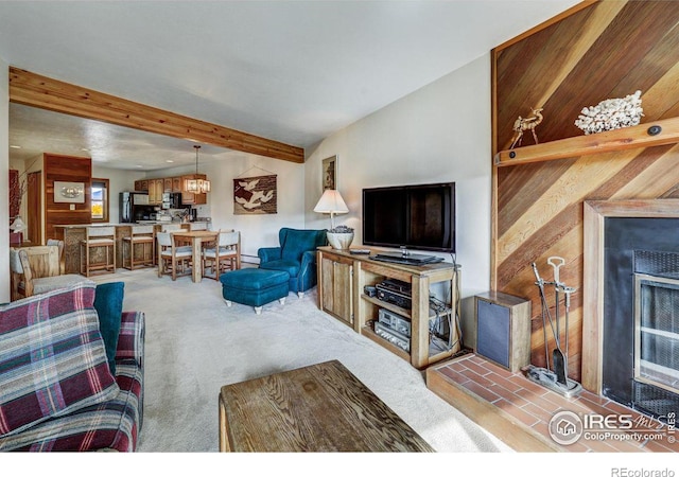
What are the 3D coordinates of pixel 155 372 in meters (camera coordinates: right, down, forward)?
(-1.31, 0.95, 2.18)

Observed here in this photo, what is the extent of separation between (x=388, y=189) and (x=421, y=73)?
1011 millimetres

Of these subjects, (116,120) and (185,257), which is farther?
(185,257)

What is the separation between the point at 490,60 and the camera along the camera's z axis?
2.29m

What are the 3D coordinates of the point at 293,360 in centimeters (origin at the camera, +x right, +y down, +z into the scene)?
(-35, 94, 236)

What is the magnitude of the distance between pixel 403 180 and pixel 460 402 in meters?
2.07

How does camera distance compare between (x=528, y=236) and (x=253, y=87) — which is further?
(x=253, y=87)

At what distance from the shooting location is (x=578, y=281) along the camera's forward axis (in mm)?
1816

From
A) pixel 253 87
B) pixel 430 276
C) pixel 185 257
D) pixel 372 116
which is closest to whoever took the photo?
pixel 430 276

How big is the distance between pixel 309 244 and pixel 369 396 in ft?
10.3

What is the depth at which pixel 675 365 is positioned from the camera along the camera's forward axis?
1.48 m

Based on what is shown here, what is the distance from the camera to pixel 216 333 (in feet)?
9.47

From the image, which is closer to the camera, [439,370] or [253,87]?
[439,370]

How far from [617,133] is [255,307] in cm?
330

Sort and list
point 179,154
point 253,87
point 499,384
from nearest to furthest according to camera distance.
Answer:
point 499,384, point 253,87, point 179,154

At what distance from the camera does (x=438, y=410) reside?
1765mm

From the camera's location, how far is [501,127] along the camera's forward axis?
223 centimetres

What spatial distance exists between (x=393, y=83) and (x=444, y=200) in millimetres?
1283

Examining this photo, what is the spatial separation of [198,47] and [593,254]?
2.91m

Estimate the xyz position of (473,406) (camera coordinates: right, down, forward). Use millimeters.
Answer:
(736, 922, 1681)

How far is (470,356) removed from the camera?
2129 mm

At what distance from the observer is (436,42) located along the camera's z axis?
217 cm

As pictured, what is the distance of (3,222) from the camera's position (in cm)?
242
